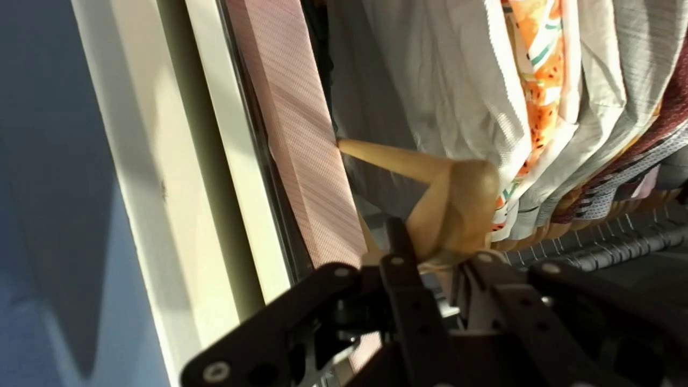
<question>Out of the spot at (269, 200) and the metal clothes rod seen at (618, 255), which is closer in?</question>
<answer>the spot at (269, 200)</answer>
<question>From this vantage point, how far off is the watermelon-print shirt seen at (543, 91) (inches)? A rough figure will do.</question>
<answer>15 in</answer>
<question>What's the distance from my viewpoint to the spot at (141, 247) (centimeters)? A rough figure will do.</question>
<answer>14 cm</answer>
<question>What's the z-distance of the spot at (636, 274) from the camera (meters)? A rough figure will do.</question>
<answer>0.69 m</answer>
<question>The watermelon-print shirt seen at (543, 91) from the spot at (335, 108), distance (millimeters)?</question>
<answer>408 mm</answer>
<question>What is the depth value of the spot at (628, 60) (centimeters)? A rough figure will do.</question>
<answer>37 cm</answer>
